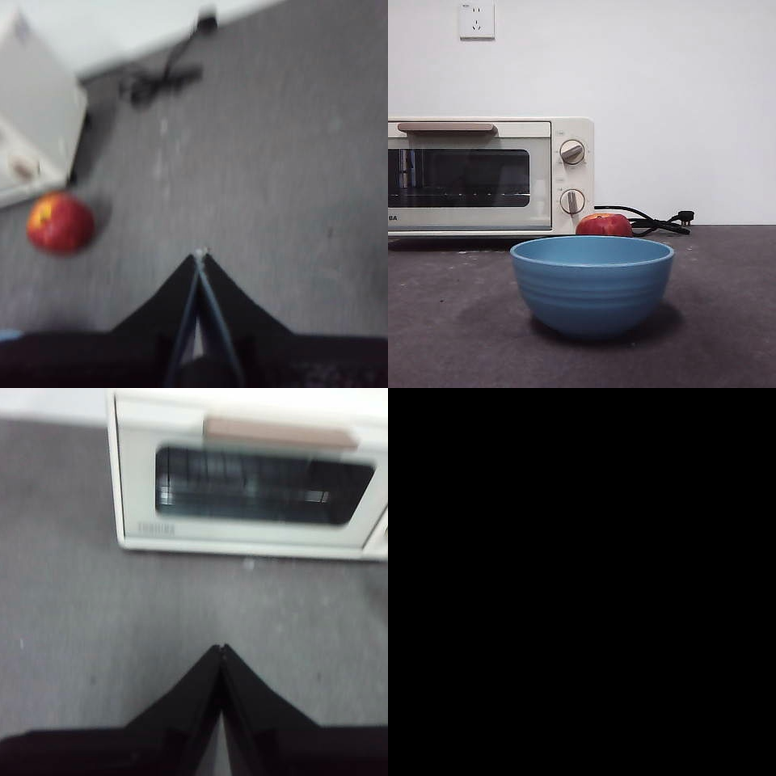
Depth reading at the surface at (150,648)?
37.0 cm
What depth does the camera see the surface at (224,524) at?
41.3 cm
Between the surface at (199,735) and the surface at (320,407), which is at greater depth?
The surface at (320,407)
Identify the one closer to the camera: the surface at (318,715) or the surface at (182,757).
The surface at (182,757)
